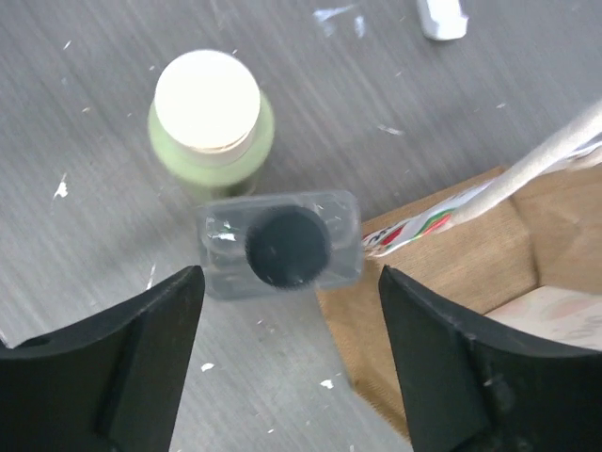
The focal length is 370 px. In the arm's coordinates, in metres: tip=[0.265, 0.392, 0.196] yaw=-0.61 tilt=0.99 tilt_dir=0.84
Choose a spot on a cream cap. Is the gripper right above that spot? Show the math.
Cream cap: at (209, 113)
Going straight down, the gripper lands at: (290, 274)
Gap right in the picture ≈ -0.035 m
Gap up in the picture ≈ 0.072 m
Picture right, in the arm's axes = (cos(yaw), sin(yaw)) = (cos(-0.61), sin(-0.61)) = (0.820, -0.573)
Picture up, in the arm's axes = (-sin(yaw), cos(yaw)) = (0.573, 0.820)
Move = gap right × picture right + gap up × picture up = -0.035 × (0.820, -0.573) + 0.072 × (0.573, 0.820) = (0.013, 0.079) m
Target = tip + move = (0.265, 0.392) + (0.013, 0.079) = (0.278, 0.471) m
Distance to move = √(0.013² + 0.079²) = 0.080 m
Lined up (within 0.02 m)? 0.080 ≥ 0.02, so no
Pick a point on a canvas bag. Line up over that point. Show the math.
Canvas bag: at (451, 273)
Going straight down, the gripper lands at: (290, 274)
Gap right in the picture ≈ 0.186 m
Gap up in the picture ≈ -0.003 m
Picture right, in the arm's axes = (cos(yaw), sin(yaw)) = (cos(-0.61), sin(-0.61)) = (0.820, -0.573)
Picture up, in the arm's axes = (-sin(yaw), cos(yaw)) = (0.573, 0.820)
Move = gap right × picture right + gap up × picture up = 0.186 × (0.820, -0.573) + (-0.003) × (0.573, 0.820) = (0.151, -0.109) m
Target = tip + move = (0.265, 0.392) + (0.151, -0.109) = (0.416, 0.283) m
Distance to move = √(0.151² + (-0.109)²) = 0.186 m
Lined up to begin with (within 0.02 m)? 0.186 ≥ 0.02, so no
